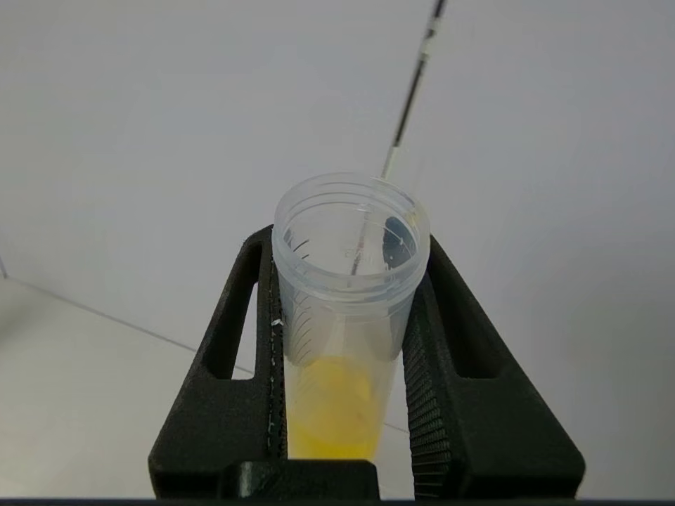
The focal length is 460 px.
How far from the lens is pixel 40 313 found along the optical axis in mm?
497

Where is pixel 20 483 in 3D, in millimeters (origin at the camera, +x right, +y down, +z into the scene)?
(-274, 199, 368)

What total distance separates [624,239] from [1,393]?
540 millimetres

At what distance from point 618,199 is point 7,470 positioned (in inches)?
20.09

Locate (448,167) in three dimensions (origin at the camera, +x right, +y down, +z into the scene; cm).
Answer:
(6.8, -5.3, 29.1)

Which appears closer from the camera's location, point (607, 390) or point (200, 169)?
point (200, 169)

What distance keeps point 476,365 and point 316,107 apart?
0.758ft

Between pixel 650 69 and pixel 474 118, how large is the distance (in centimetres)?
8.2

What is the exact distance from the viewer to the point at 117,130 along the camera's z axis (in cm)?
34.0

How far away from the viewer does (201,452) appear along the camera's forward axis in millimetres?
67

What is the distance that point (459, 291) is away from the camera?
10.1 cm

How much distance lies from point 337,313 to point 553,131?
0.723 ft

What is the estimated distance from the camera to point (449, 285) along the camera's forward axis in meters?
0.104

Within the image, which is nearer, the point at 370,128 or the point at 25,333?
the point at 370,128

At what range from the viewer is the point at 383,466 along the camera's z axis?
44.2 cm

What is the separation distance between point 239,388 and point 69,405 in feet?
1.461

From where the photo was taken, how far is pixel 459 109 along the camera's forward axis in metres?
0.268

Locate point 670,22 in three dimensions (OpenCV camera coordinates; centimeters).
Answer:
(15.1, -10.5, 22.2)

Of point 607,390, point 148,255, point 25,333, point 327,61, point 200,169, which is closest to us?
point 327,61

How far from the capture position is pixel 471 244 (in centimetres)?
32.1

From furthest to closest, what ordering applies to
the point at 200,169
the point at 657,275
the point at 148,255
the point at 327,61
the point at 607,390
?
the point at 148,255 > the point at 607,390 > the point at 200,169 > the point at 657,275 > the point at 327,61

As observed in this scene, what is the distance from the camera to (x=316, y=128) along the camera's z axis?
0.978ft
